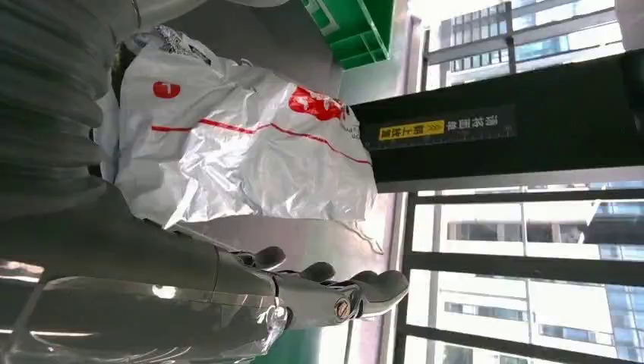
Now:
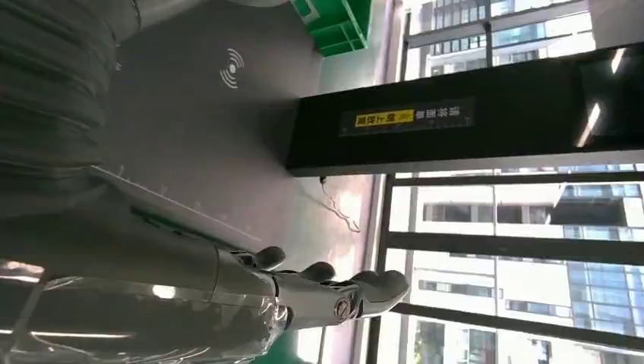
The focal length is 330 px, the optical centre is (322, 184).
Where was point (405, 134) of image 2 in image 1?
[435, 147]
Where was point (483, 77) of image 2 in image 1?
[522, 82]
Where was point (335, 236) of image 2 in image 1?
[357, 258]
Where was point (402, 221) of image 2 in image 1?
[425, 240]
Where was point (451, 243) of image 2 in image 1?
[478, 263]
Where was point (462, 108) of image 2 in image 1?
[500, 117]
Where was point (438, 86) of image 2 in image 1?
[471, 93]
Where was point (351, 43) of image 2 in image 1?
[372, 54]
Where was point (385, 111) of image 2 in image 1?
[412, 122]
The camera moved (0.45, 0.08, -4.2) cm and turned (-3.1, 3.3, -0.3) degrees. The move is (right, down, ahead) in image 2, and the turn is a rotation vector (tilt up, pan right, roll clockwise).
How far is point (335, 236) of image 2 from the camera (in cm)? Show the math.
Same point in image 1: (357, 258)
Lens distortion: small
With the camera's turn undone = (357, 258) rotated by (3.1, -3.3, 0.3) degrees = (337, 239)
Shift in y = 239 - 236 = 3 px, too small to triangulate
Depth ≈ 85.4 cm
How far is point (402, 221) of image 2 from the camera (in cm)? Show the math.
Same point in image 1: (425, 240)
Lens distortion: small
With the camera's turn undone = (425, 240) rotated by (3.1, -3.3, 0.3) degrees = (404, 222)
Shift in x = 404 - 402 = 2 px, too small to triangulate
Depth ≈ 357.5 cm
